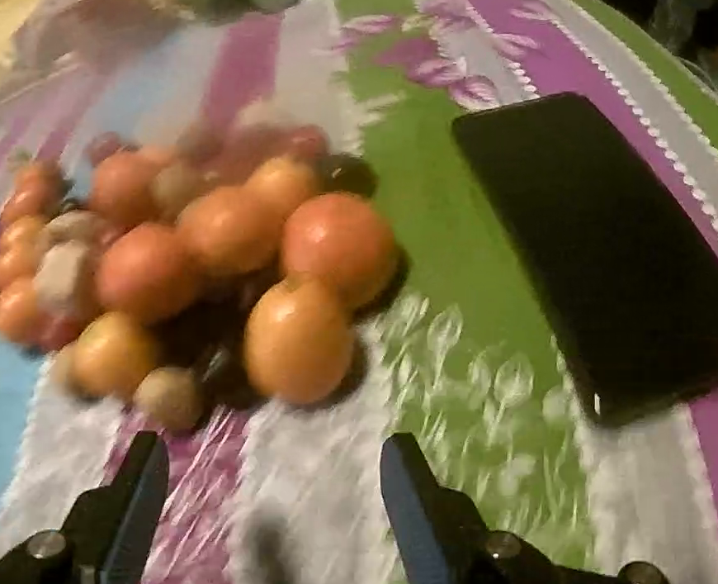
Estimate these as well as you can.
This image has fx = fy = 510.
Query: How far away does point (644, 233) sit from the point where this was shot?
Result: Maybe 170 millimetres.
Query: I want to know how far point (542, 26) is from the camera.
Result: Around 288 millimetres.
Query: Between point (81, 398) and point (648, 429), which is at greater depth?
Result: Point (81, 398) sits farther back.
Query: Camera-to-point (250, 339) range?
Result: Close to 160 millimetres.
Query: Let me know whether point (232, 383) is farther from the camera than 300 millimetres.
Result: No.
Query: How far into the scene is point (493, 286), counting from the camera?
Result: That's 182 millimetres.
